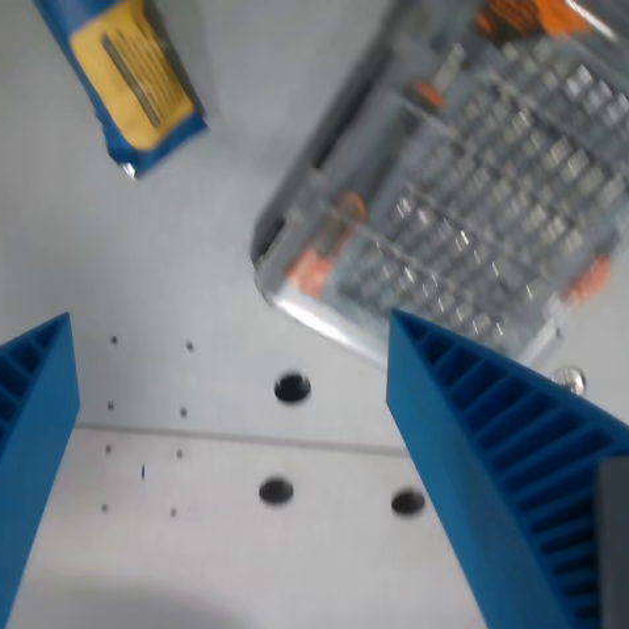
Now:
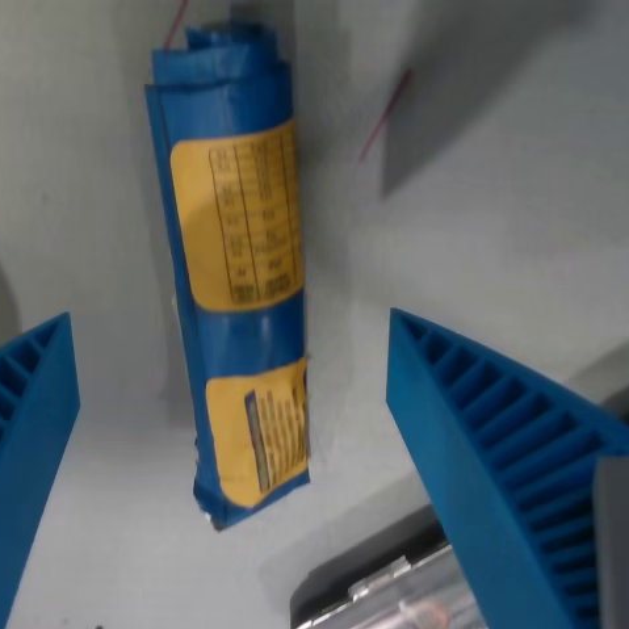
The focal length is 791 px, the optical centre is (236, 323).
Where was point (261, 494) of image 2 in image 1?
[157, 131]
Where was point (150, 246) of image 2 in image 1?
out of view
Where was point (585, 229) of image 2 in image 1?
out of view
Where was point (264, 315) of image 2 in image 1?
out of view
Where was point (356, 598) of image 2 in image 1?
[293, 223]
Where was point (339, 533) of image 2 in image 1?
[262, 177]
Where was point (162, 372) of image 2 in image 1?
[57, 78]
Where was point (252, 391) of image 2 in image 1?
[105, 34]
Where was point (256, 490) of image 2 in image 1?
[150, 128]
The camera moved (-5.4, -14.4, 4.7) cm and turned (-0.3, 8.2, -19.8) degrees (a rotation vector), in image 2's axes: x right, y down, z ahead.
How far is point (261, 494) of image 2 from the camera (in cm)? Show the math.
Same point in image 1: (157, 131)
Lens distortion: small
Without the rotation = (157, 131) rotated by (0.3, -8.2, 19.8) degrees = (115, 88)
Disparity in y = 88 - 494 = -406 px
Pixels from centre = 88 - 323 = -235 px
Depth = (focal length × move down - pixels from centre × move ahead) / disparity = (791 × (-14.4) - (-235) × 4.7) / (-406) = (-11390.4 - (-1104.5)) / (-406) = -10285.9 / (-406) = 25.3 cm
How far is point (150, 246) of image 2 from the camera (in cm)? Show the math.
Same point in image 1: out of view, so can't triangulate
Depth by eye ≈ 24.7 cm
